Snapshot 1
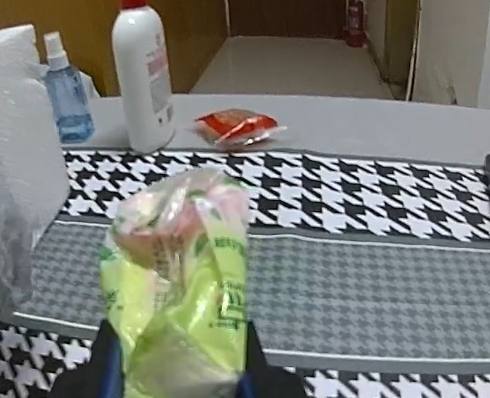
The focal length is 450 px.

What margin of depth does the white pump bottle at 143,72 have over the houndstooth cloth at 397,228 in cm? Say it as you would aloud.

six centimetres

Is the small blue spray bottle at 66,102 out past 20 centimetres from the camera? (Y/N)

Y

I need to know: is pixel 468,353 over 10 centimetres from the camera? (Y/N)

Y

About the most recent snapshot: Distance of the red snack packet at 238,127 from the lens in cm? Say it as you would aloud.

forty-four centimetres

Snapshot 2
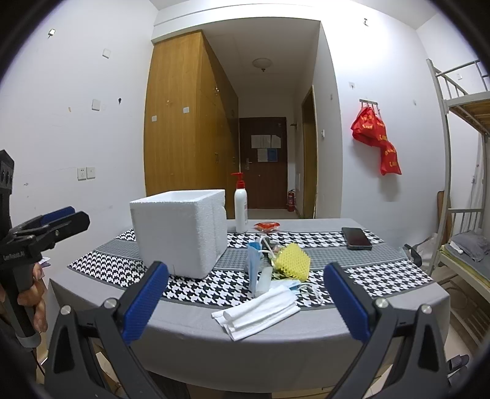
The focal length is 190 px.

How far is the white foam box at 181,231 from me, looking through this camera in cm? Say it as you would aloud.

thirty-four centimetres

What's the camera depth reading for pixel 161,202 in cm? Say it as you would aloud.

thirty-four centimetres

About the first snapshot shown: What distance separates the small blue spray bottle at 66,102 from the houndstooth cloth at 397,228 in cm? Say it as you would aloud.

thirty-seven centimetres

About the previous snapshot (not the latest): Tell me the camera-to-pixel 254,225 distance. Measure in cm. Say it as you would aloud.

thirty-five centimetres

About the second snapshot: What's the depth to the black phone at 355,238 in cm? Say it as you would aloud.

fifty centimetres

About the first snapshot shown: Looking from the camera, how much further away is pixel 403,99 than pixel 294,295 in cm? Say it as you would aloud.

two hundred twenty-four centimetres

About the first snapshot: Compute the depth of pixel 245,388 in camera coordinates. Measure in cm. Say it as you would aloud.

nine centimetres

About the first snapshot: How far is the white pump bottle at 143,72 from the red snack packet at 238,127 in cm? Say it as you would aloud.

eleven centimetres

